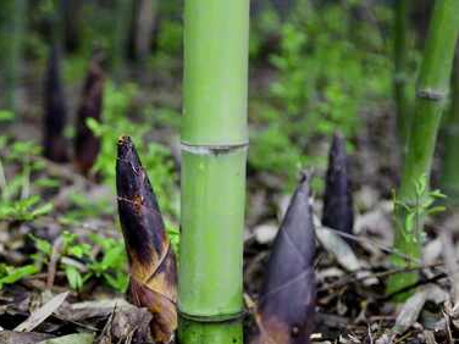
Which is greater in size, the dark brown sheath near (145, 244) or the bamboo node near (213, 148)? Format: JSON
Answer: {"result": "dark brown sheath"}
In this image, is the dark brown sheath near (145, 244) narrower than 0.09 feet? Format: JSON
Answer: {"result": false}
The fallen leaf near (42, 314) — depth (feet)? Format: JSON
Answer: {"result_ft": 5.1}
